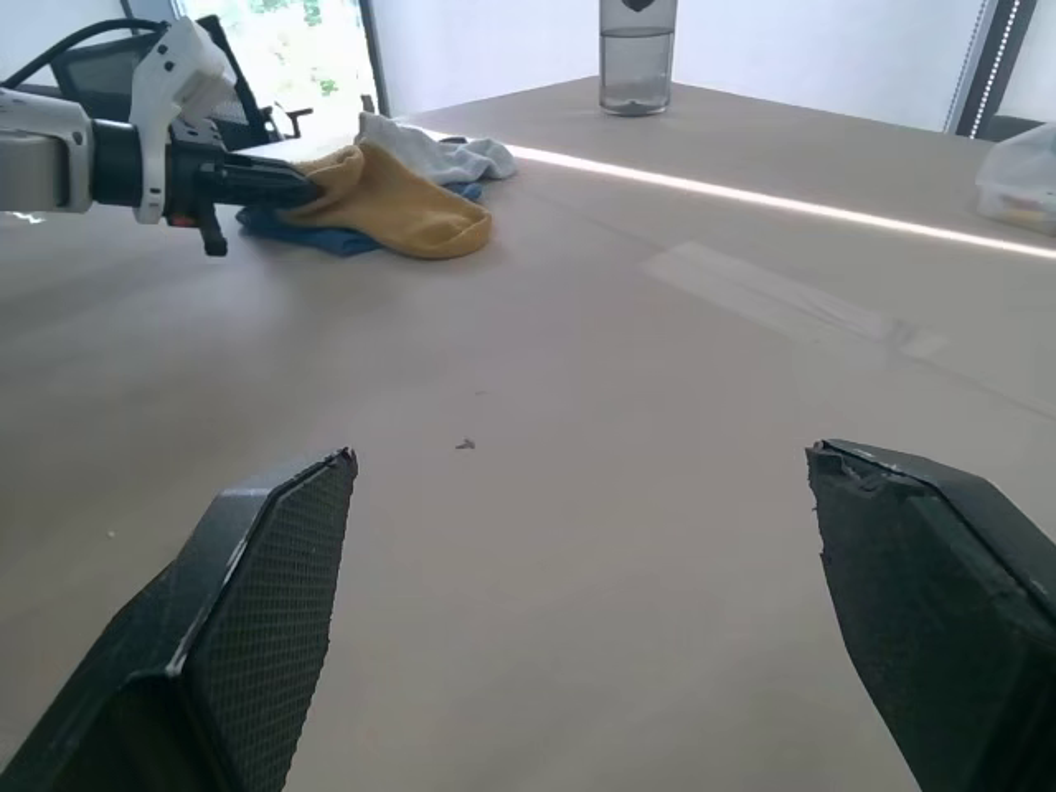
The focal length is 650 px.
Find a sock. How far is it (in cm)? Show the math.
Pixel: (474, 160)
Opposite edges: (357, 138), (515, 172)
Size in the image = √((515 - 357)² + (172 - 138)²) = 162 px
Physical size ≈ 14.1 cm
Distance = focal length × physical size / size in the image = 650 × 14.1 / 162 = 56.6 cm
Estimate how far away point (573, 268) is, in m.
0.418
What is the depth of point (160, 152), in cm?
40.1
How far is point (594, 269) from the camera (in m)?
0.414
